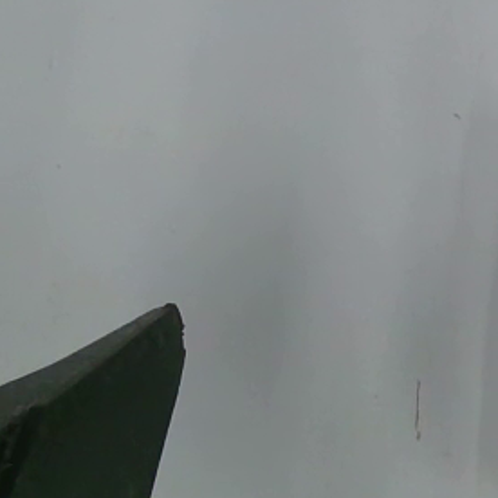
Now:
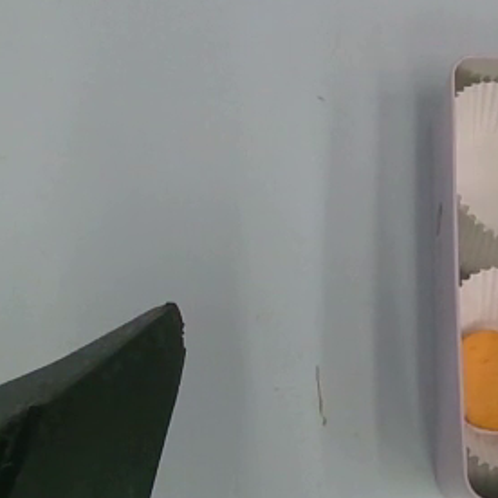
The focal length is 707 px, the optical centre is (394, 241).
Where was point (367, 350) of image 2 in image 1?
[475, 374]
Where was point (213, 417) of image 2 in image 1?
[321, 416]
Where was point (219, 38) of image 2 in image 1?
[367, 51]
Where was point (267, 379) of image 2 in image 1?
[376, 388]
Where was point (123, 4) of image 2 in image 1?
[282, 10]
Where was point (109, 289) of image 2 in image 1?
[239, 279]
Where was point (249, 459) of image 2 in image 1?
[350, 462]
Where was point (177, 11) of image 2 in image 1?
[331, 21]
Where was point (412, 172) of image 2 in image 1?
out of view
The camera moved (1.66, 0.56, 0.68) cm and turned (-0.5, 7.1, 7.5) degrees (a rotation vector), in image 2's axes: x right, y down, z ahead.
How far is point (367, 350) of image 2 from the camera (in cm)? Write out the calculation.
Match in image 1: (475, 374)
Lens distortion: small
With the camera's turn undone = (475, 374) rotated by (0.5, -7.1, -7.5) degrees = (403, 361)
Shift in x = 403 − 367 = 36 px
Pixels from centre = 403 − 394 = 9 px
Depth = (focal length × move right − pixels from centre × move ahead) ÷ shift = (707 × 1.66 − 9 × 0.68) ÷ 36 = (1173.62 − 6.12) ÷ 36 = 1167.5 ÷ 36 = 32.4 cm
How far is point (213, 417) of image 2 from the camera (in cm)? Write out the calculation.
Match in image 1: (321, 416)
Lens distortion: small
With the camera's turn undone = (321, 416) rotated by (0.5, -7.1, -7.5) degrees = (255, 427)
Shift in x = 255 − 213 = 42 px
Pixels from centre = 255 − 394 = -139 px
Depth = (focal length × move right − pixels from centre × move ahead) ÷ shift = (707 × 1.66 − (-139) × 0.68) ÷ 42 = (1173.62 − (-94.52)) ÷ 42 = 1268.14 ÷ 42 = 30.2 cm
